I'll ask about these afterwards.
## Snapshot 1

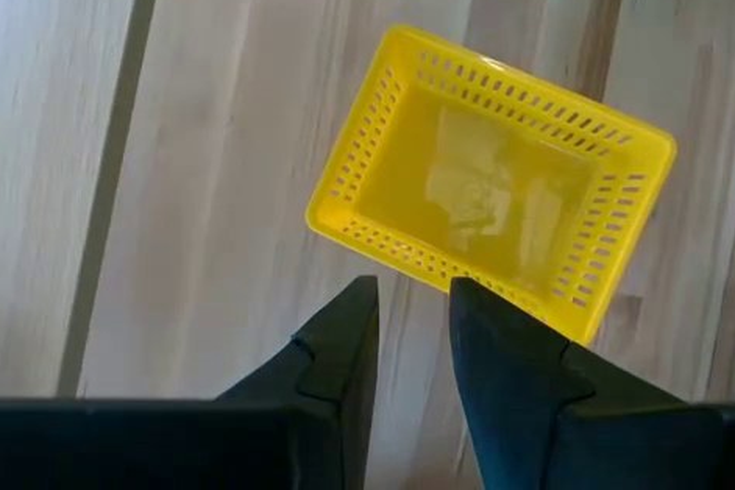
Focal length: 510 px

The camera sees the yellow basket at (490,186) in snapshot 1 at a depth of 30.3cm.
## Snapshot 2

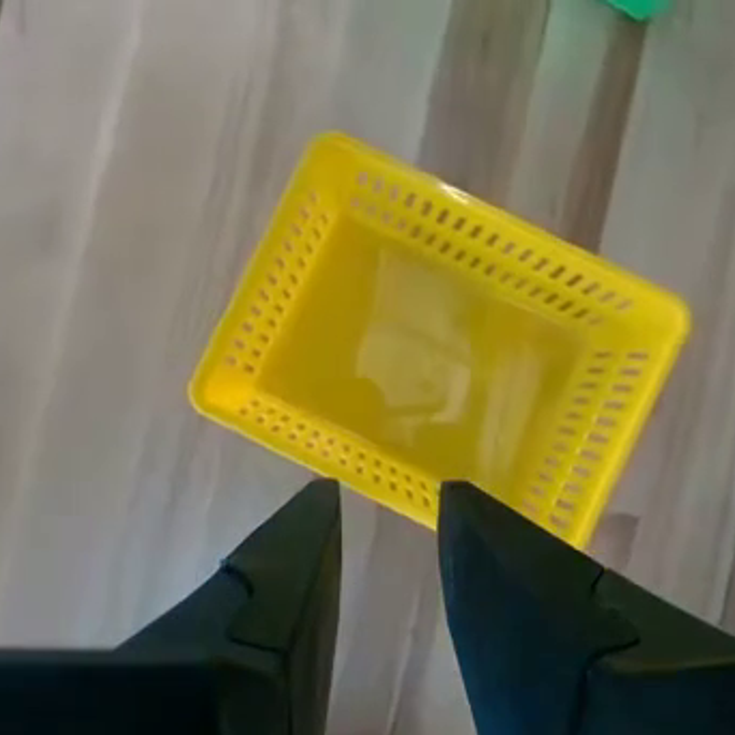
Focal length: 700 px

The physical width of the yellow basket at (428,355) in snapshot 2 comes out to 15.4cm.
